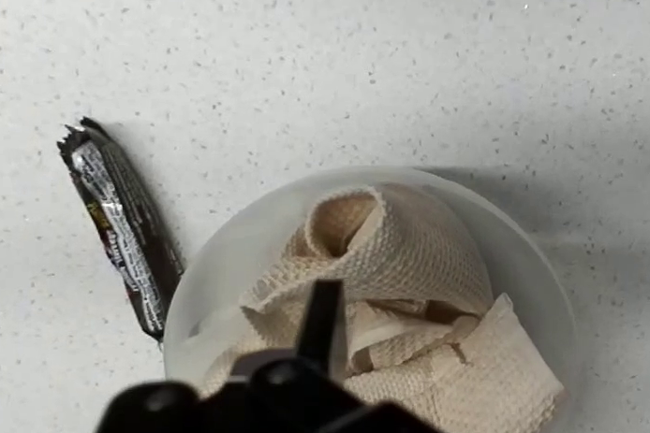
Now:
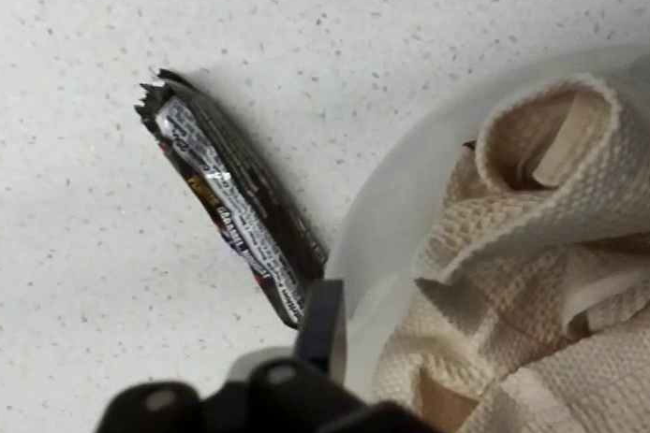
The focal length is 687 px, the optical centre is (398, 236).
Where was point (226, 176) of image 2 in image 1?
[118, 207]
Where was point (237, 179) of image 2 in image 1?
[127, 210]
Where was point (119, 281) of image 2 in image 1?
[11, 275]
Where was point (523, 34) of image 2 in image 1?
[362, 145]
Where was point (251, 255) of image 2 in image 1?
[126, 272]
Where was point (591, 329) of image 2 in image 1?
[373, 367]
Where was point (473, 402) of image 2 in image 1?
hidden
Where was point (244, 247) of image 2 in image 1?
[122, 264]
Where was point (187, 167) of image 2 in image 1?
[89, 195]
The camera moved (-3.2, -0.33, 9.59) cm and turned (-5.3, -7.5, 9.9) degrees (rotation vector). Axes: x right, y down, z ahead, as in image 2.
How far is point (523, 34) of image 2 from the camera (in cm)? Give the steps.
Match in image 1: (362, 145)
Lens distortion: small
Without the rotation = (362, 145) rotated by (5.3, 7.5, -9.9) degrees = (431, 79)
Parallax in x = 431 - 523 = -92 px
Pixels from centre = 431 - 398 = 33 px
Depth = (focal length · move right - pixels from centre · move ahead) / parallax = (687 · (-3.2) - 33 · 9.59) / (-92) = (-2198.4 - 316.47) / (-92) = -2514.87 / (-92) = 27.3 cm
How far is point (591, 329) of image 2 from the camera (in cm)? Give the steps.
Match in image 1: (373, 367)
Lens distortion: small
Without the rotation = (373, 367) rotated by (5.3, 7.5, -9.9) degrees = (480, 297)
Parallax in x = 480 - 591 = -111 px
Pixels from centre = 480 - 398 = 82 px
Depth = (focal length · move right - pixels from centre · move ahead) / parallax = (687 · (-3.2) - 82 · 9.59) / (-111) = (-2198.4 - 786.38) / (-111) = -2984.78 / (-111) = 26.9 cm
